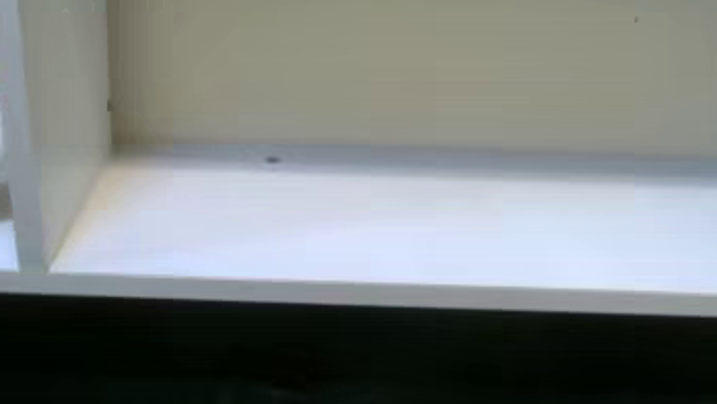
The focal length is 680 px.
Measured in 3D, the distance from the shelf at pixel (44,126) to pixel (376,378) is 225mm.
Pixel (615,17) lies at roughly 494mm from the camera.
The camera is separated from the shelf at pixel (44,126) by 287mm.
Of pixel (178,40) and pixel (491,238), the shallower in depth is pixel (491,238).
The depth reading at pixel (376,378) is 387mm.
